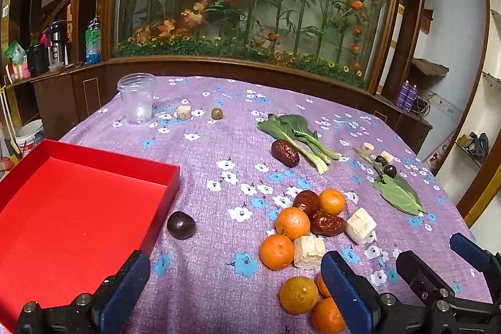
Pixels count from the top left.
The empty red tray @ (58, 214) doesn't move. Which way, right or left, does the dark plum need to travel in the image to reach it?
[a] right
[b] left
[b]
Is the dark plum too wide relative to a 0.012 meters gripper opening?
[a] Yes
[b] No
[a]
